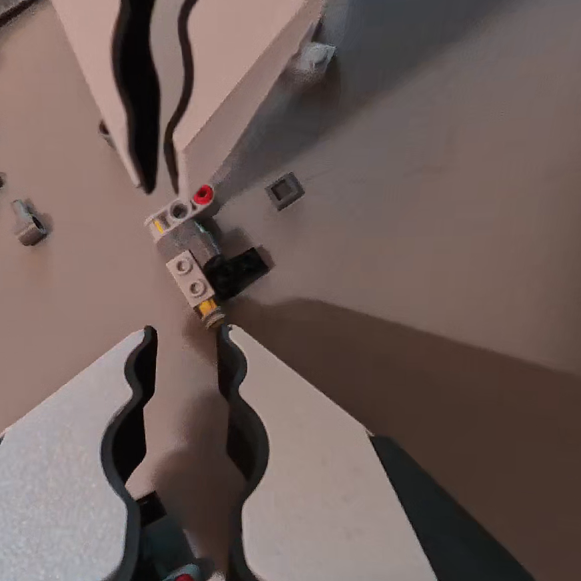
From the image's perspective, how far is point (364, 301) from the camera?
0.161m

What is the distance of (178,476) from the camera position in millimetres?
154

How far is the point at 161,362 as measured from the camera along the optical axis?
0.163m

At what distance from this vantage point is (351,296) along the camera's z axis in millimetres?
161

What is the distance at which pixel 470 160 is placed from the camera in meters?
0.166

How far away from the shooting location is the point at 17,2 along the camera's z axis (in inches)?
7.63

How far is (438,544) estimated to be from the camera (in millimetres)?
75
